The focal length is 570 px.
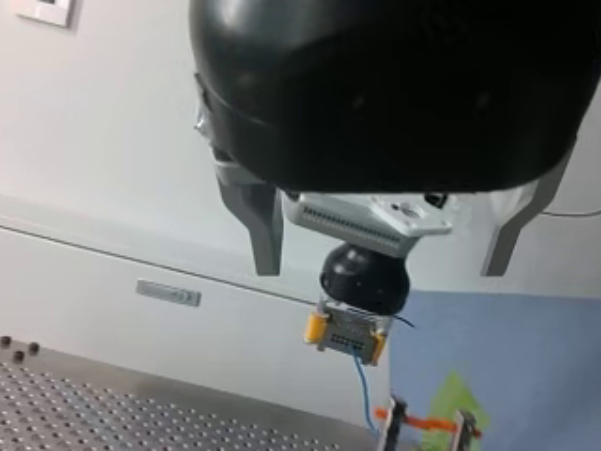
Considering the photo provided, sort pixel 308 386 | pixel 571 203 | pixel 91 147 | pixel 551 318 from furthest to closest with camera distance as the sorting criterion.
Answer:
pixel 91 147, pixel 571 203, pixel 308 386, pixel 551 318

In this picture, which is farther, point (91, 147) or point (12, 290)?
point (91, 147)

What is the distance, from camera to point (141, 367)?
1.073 meters

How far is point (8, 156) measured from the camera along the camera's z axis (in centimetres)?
130.6

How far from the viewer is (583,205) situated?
3.938ft

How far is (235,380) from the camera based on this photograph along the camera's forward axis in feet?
3.500

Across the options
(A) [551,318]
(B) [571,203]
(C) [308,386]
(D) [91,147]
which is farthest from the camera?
(D) [91,147]

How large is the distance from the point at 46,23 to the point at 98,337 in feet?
2.242

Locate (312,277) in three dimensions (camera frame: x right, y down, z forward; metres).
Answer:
(0.027, 0.114, 1.253)

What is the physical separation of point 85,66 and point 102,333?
583 millimetres

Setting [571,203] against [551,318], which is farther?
[571,203]

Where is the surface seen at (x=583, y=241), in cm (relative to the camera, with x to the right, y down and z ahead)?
(61.1, 3.4, 120.5)

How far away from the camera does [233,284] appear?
107.2 centimetres

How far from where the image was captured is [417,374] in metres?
0.895

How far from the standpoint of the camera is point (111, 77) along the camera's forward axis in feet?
4.184

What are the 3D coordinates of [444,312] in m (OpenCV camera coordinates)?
(0.262, 0.159, 1.023)

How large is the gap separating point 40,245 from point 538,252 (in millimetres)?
998

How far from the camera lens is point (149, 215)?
131.9cm

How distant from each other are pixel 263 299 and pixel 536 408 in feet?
1.644

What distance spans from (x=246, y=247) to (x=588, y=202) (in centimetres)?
75.9

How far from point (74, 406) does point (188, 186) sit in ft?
2.782

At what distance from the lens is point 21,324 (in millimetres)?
1083

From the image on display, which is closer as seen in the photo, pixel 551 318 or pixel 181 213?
pixel 551 318
